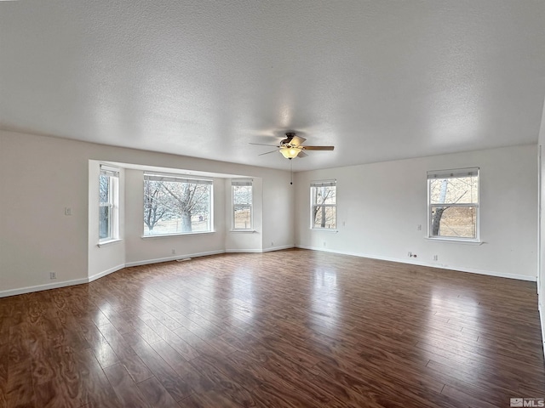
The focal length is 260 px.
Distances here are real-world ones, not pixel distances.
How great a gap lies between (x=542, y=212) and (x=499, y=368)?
77.5 inches

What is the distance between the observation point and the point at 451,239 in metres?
5.34

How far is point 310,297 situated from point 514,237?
400 cm

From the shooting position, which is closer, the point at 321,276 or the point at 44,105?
the point at 44,105

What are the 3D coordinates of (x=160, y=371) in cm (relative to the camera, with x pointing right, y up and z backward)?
(-91, -136, -207)

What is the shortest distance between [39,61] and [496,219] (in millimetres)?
6795

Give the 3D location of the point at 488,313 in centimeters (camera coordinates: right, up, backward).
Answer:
(268, -136, -318)

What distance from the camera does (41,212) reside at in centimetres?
400

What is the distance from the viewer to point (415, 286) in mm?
4262

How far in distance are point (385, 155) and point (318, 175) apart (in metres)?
2.41

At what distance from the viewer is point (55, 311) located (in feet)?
10.6

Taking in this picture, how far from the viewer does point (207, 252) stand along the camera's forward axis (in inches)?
275

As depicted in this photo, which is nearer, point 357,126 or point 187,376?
point 187,376

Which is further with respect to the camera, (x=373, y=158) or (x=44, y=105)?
(x=373, y=158)

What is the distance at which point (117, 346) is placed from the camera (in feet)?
8.03

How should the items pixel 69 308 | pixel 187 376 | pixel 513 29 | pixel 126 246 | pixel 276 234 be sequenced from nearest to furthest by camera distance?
pixel 513 29 < pixel 187 376 < pixel 69 308 < pixel 126 246 < pixel 276 234

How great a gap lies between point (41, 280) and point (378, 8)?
5.47 meters

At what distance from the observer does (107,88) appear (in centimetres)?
241

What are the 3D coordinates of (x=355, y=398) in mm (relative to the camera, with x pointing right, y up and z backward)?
(582, -1364, -1791)

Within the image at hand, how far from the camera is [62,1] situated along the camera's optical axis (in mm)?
1375

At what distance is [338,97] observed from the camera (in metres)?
2.58

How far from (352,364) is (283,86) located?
8.26 feet

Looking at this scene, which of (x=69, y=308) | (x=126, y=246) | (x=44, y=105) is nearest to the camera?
(x=44, y=105)
